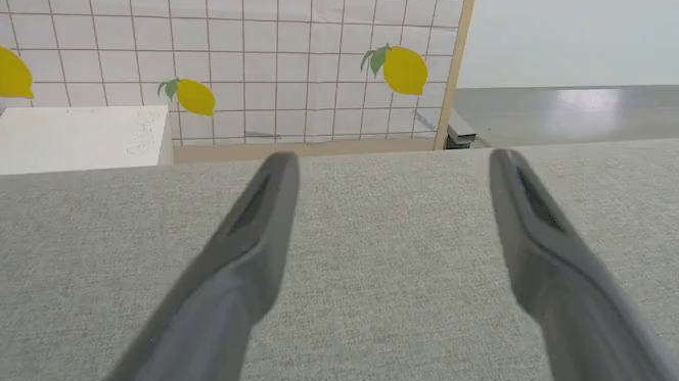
> distance camera the surface at (162, 330)
Answer in centimeters. Format: JSON
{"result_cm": 7.1}
> Estimate the distance between the camera and the surface at (563, 162). Answer in centimeters. Format: JSON
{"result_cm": 34.0}
> What's the depth of the surface at (141, 8) in this frame (centimeters)? Format: JSON
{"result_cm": 67.1}
> Estimate how far the surface at (658, 218) lies from the surface at (141, 8) in the physical scene. Answer in centimeters. Format: JSON
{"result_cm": 65.4}
> I'm trying to figure out how much farther back the surface at (404, 60) is than the surface at (661, 272). Any idea (centimeters)? Format: JSON
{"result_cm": 55.2}
> Range to the surface at (402, 109) (centimeters)? Format: JSON
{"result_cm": 85.7}
> Estimate how far the surface at (404, 60) lies from the surface at (162, 330) in the physical scene. Answer in centimeters. Format: JSON
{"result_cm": 77.5}
